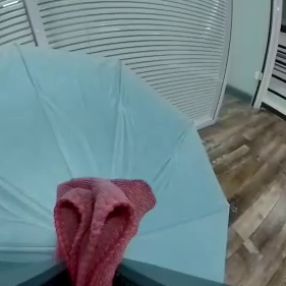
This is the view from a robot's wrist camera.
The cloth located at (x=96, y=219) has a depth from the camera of 2.6 inches.
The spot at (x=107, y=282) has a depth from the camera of 2.3 inches.
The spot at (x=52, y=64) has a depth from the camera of 8.8 inches.
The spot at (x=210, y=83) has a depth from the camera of 40.6 inches.
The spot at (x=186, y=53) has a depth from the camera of 31.3 inches.
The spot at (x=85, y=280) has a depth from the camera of 2.1 inches.
